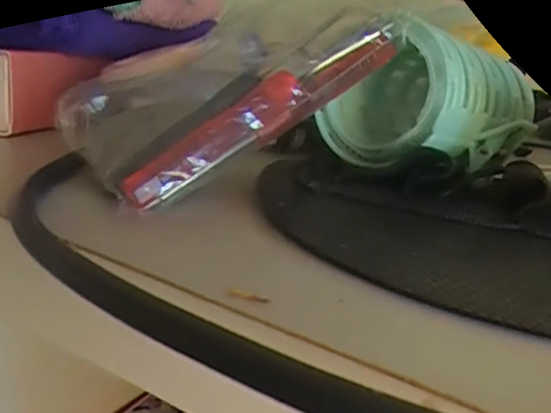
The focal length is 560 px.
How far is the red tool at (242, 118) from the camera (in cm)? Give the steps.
Edges: (131, 204), (389, 23)
Actual span parallel to the image plane ≈ 7.7 cm
Span in the image = √((389 − 131)² + (204 − 23)²) = 315 px
Distance from the camera = focal length × actual span ÷ span in the image = 560 × 7.7 ÷ 315 = 13.7 cm
